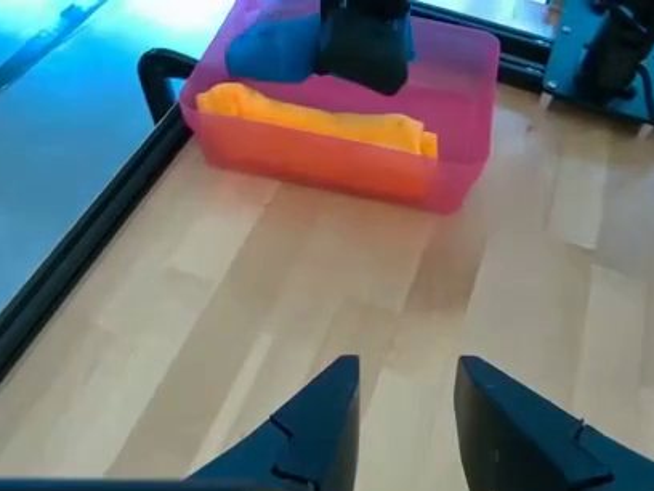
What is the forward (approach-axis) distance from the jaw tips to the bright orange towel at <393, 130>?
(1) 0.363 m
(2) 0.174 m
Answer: (1) 0.363 m
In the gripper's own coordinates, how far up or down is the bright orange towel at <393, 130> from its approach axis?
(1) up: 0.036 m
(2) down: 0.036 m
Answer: (1) up: 0.036 m
